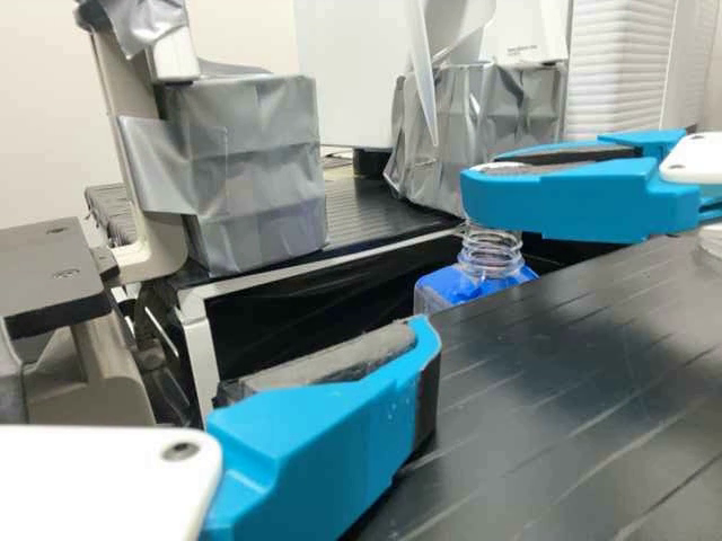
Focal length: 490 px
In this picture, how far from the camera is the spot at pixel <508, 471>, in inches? Close to 5.6 in.
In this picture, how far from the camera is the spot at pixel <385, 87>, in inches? Close to 20.8 in.
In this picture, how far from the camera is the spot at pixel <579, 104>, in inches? Close to 16.5 in.
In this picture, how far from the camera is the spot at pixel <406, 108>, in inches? Close to 17.4 in.
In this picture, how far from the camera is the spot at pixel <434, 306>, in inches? Close to 12.4 in.
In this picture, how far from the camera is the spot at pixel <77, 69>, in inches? Close to 32.8 in.
